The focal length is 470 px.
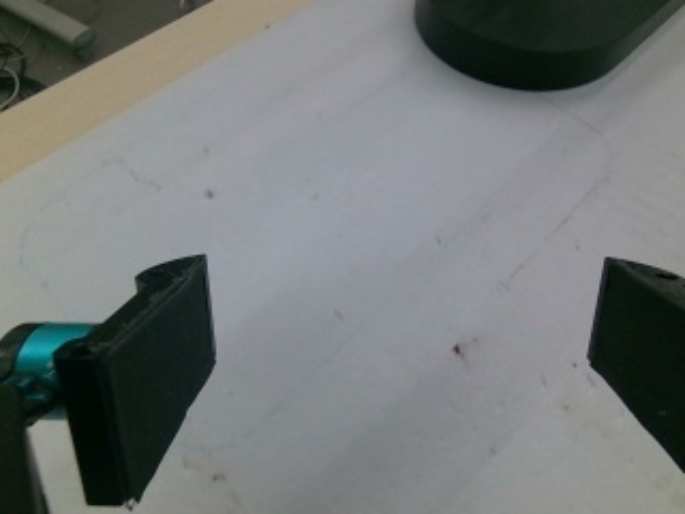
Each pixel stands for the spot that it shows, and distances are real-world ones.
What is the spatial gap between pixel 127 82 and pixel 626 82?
341mm

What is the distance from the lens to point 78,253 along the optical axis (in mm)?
243

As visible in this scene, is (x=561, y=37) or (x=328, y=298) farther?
(x=561, y=37)

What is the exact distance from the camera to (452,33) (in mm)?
287

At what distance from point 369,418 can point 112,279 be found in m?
0.143

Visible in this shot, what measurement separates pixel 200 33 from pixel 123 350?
1.173 ft

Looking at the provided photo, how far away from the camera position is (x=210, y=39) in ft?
1.175

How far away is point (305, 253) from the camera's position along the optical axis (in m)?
0.237

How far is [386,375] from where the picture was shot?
206 mm

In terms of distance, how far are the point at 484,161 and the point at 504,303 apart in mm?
88

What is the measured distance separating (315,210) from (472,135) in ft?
0.346

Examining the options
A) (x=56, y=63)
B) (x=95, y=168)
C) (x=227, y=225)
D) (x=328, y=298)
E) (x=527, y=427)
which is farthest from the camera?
(x=56, y=63)

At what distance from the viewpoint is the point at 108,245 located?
9.62 inches

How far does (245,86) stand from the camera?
0.300m

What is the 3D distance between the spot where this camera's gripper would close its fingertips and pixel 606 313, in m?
0.046

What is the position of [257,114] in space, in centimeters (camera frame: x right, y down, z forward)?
(-5.2, -8.8, 28.8)

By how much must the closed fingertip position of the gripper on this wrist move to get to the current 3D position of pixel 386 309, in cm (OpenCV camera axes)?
(0.8, 1.7, 10.8)

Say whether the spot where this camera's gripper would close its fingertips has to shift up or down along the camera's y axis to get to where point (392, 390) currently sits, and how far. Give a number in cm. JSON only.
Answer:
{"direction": "down", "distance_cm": 5.1}

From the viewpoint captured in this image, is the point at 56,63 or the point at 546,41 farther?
the point at 56,63

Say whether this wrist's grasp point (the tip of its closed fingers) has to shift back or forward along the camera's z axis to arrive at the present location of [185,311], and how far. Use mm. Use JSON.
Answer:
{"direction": "back", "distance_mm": 24}

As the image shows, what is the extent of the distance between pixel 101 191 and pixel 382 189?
156mm

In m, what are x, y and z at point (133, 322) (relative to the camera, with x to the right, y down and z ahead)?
(-0.032, 0.010, 0.073)

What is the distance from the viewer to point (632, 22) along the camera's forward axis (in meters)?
0.286

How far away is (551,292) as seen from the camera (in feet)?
0.731

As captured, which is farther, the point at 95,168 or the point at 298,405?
the point at 95,168

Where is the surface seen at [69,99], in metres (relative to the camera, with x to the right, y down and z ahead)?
(-0.191, -0.110, 0.329)

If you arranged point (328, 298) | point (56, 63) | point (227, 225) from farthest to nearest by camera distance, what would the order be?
point (56, 63)
point (227, 225)
point (328, 298)
